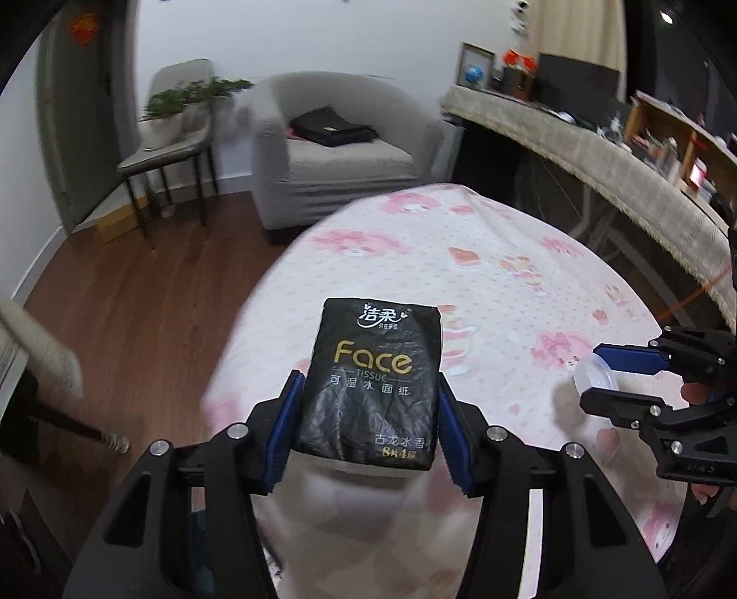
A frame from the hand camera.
**Question:** Would you say the spot at 349,108 lies more than 200cm from where the camera is? Return a boolean.
**Answer:** false

**Question:** Say which is more distant from the camera: the spot at 191,197 or the spot at 147,255.
**Answer:** spot at 191,197

**Question:** The spot at 310,536 or the spot at 271,471: which one is farther away from the camera?
**Answer:** spot at 310,536

**Question:** Hey, which is nearer the camera, the spot at 452,527 or the spot at 450,197?
**Answer:** spot at 452,527

**Question:** The spot at 147,255 and the spot at 310,536: distance (centimetres)?
**Answer:** 136.1

